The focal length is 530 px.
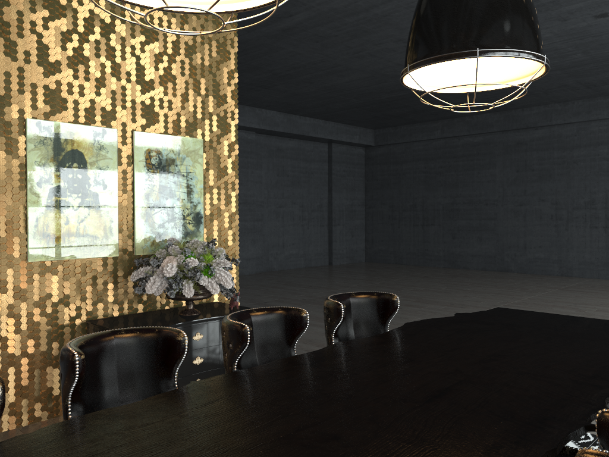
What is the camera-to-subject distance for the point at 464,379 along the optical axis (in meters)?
2.07

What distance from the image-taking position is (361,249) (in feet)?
57.4

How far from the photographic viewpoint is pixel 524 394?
6.22 feet

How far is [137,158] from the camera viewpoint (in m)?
4.56

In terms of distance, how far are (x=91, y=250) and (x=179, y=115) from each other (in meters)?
1.48

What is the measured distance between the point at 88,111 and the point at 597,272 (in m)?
12.4

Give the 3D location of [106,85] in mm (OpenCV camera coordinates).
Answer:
(-1655, -1144, 4402)

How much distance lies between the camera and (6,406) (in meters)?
3.87

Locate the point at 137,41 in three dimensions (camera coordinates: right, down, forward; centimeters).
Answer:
(-145, -158, 460)

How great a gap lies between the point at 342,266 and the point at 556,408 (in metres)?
14.5

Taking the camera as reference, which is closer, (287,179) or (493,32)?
(493,32)

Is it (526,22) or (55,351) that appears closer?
(526,22)

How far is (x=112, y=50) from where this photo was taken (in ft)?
14.5

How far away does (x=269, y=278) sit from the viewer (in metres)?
13.2

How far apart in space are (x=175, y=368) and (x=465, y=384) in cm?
117

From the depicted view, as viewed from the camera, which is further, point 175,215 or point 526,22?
point 175,215

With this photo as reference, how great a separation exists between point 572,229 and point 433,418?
13030 mm

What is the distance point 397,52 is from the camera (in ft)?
29.4

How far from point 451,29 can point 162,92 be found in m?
3.30

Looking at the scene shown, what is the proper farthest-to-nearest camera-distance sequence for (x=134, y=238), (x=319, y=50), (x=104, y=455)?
1. (x=319, y=50)
2. (x=134, y=238)
3. (x=104, y=455)

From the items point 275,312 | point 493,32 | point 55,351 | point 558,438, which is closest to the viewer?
point 558,438

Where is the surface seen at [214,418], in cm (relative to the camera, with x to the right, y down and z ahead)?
(-29, 62, 169)

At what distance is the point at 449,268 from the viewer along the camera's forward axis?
50.3ft
